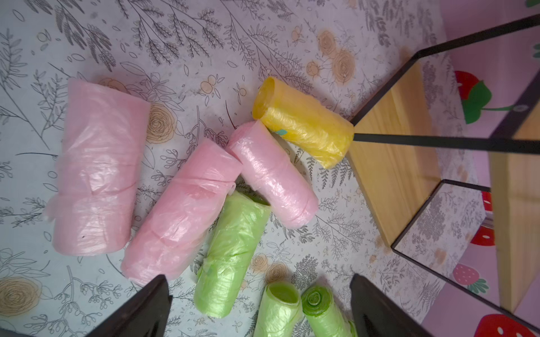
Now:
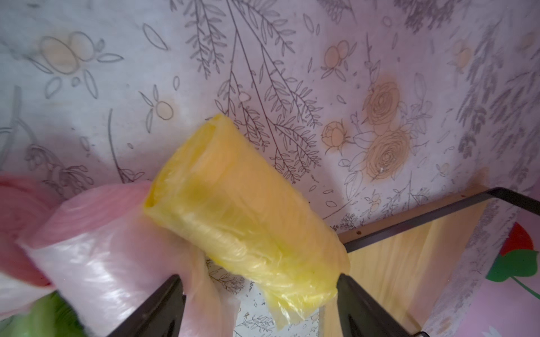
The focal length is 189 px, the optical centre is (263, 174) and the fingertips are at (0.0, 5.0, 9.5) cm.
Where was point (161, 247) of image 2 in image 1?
[268, 137]
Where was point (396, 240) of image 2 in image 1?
[376, 112]
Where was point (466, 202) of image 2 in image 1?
[403, 69]
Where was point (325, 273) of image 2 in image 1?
[345, 131]
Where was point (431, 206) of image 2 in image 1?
[385, 83]
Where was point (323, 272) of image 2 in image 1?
[344, 130]
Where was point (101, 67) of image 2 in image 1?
[218, 85]
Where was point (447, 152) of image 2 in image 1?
[375, 49]
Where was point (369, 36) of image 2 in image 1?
[305, 18]
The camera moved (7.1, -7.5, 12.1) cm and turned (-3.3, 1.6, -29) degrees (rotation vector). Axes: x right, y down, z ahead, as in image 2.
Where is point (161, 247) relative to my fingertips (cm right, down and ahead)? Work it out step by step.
In image 1: (268, 137)
Lens distortion: small
Without the rotation = (268, 137) rotated by (3.3, -1.6, 29) degrees = (283, 132)
Parallax in x = 283 - 161 = 122 px
Pixels from centre = 283 - 263 = 20 px
Depth = (focal length * move right - pixels from centre * move ahead) / parallax = (189 * 7.1 - 20 * 12.1) / 122 = (1341.9 - 242) / 122 = 1099.9 / 122 = 9.0 cm
Right of the camera ≈ -4.9 cm
Down from the camera ≈ 3.2 cm
From the fingertips = (right, down, depth) - fingertips = (-4.9, 3.2, 9.0) - (0.0, 5.0, 9.5) = (-4.9, -1.8, -0.5) cm
Would the fingertips close on that exact spot? no
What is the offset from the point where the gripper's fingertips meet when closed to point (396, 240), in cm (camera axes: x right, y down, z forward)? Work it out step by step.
In image 1: (376, 112)
Lens distortion: small, but non-square pixels can throw off triangulation
Depth ≈ 18.7 cm
Right of the camera ≈ 13.2 cm
Down from the camera ≈ 6.1 cm
From the fingertips = (right, down, depth) - fingertips = (13.2, 6.1, 18.7) - (0.0, 5.0, 9.5) = (13.2, 1.1, 9.2) cm
Would the fingertips close on that exact spot? no
